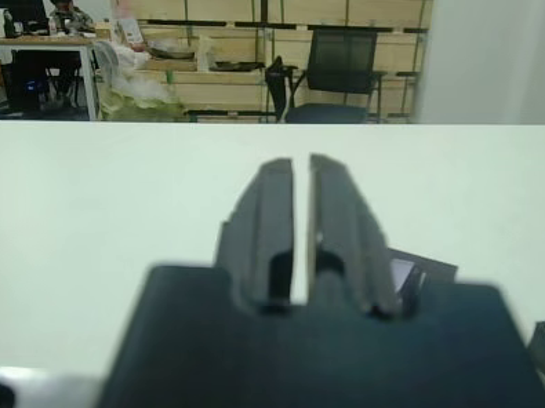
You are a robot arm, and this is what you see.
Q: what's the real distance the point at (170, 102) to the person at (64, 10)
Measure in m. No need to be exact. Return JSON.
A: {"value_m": 1.76}
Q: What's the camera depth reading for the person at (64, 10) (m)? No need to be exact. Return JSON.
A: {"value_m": 3.34}
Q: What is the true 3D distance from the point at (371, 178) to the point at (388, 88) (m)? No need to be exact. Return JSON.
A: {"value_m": 2.41}
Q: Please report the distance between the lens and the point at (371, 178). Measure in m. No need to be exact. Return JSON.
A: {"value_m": 0.46}
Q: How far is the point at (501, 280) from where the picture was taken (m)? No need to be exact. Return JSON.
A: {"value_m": 0.28}
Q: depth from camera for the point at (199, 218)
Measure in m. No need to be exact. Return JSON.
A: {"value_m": 0.37}
